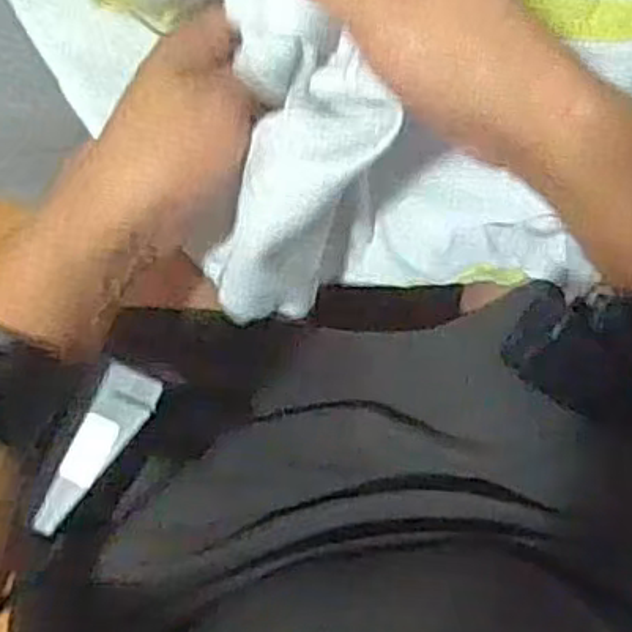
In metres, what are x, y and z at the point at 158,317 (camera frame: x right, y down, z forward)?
(-0.076, -0.001, 0.463)

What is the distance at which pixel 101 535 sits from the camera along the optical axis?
0.452 meters

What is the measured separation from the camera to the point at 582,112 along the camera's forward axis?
0.265 m

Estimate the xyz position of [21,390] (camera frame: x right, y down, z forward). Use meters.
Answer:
(-0.107, 0.026, 0.359)

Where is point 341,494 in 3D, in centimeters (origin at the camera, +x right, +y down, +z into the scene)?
(1.6, 9.2, 47.4)

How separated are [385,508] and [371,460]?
27 mm

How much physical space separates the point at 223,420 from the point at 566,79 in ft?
0.907

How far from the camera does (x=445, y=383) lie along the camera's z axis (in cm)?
48.4

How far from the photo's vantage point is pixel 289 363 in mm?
488

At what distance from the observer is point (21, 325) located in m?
0.356

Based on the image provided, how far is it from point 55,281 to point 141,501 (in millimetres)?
142

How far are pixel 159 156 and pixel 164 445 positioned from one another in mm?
163

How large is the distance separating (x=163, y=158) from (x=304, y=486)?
19.6 centimetres

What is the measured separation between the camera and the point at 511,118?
27.4 cm

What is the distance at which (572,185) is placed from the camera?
0.916ft

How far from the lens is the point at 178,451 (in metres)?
0.464

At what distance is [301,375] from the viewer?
0.489 m

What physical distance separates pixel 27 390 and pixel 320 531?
172 mm
